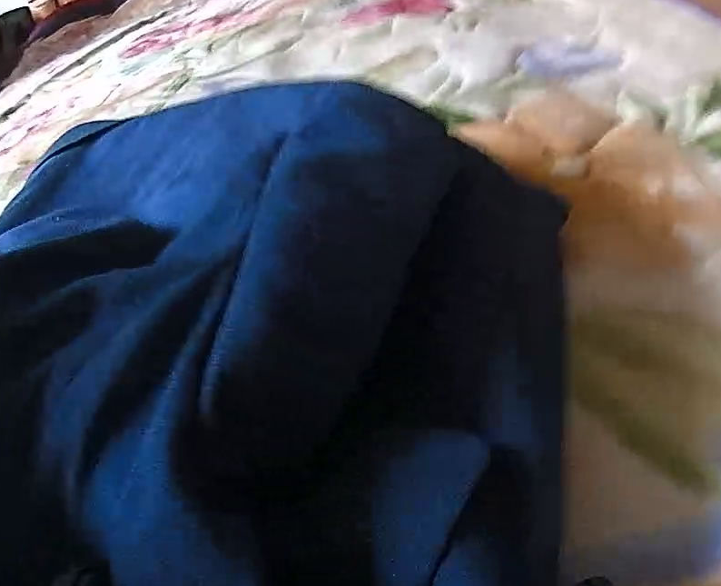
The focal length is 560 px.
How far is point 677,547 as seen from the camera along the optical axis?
123mm

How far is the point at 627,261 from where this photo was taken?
0.210 m

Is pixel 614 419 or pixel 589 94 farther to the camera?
pixel 589 94

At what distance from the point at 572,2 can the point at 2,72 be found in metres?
1.526

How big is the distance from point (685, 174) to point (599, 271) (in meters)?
0.096

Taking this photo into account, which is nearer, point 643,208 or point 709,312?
point 709,312

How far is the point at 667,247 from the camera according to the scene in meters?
0.211

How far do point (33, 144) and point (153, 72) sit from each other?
0.601ft

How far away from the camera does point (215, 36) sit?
2.534ft

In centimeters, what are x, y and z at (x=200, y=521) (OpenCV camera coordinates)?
(-3.3, 4.6, 10.7)

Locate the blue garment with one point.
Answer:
[180, 312]

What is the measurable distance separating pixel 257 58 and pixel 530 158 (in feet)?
1.322

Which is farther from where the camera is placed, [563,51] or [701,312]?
[563,51]

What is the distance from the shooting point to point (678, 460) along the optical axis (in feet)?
0.467

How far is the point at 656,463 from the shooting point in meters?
0.144

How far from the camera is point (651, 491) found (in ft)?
0.451

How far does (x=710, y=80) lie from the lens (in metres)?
0.320

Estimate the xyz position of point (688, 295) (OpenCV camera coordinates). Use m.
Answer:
(0.120, -0.005, 0.188)
